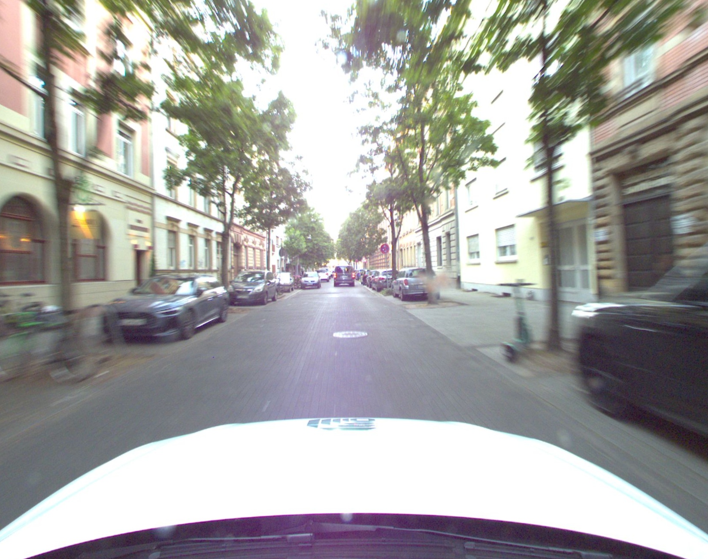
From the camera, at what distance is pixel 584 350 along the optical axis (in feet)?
14.9

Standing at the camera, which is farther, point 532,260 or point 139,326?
point 532,260

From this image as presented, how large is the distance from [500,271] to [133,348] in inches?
583

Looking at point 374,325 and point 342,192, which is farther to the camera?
point 342,192

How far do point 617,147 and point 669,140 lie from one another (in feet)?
4.70

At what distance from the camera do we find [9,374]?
598 centimetres

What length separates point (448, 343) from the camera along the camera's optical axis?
8.27m

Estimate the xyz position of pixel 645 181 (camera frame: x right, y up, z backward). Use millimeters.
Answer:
(7533, 2542, -11081)

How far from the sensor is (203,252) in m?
24.2

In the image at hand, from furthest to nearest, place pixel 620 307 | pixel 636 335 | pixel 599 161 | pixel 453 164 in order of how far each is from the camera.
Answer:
pixel 453 164 > pixel 599 161 > pixel 620 307 > pixel 636 335

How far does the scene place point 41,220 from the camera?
1120 cm

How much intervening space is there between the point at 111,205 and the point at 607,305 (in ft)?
50.2

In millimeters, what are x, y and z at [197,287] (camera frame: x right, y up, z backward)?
(-3988, -201, -10348)

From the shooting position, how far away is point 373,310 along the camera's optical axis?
14.3 metres

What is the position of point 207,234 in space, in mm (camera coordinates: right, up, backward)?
(-9074, 2750, -24975)

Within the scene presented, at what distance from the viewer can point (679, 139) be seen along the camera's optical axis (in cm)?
855

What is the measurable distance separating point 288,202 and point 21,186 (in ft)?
61.6

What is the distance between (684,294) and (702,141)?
672 centimetres

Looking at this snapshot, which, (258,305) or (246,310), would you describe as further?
(258,305)

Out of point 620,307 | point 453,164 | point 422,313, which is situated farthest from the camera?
point 453,164

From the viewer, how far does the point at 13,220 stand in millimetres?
10114

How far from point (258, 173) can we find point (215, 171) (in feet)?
10.2

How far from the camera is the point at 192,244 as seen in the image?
902 inches
